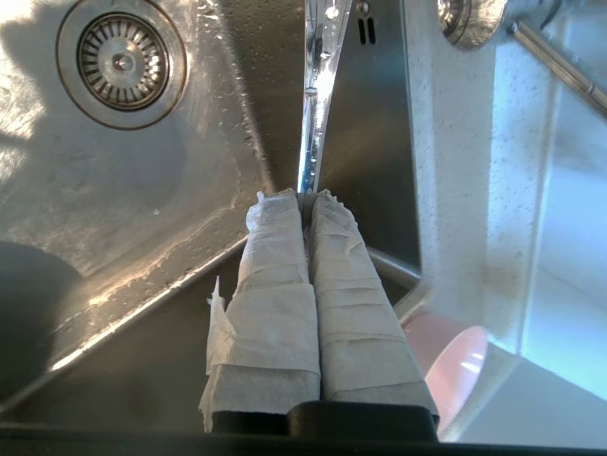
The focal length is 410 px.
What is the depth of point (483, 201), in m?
0.420
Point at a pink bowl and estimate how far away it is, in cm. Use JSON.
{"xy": [447, 344], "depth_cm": 34.8}
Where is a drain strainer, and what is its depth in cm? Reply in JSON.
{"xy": [119, 43], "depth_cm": 36.3}
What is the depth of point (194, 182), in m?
0.444
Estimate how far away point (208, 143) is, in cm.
44.1
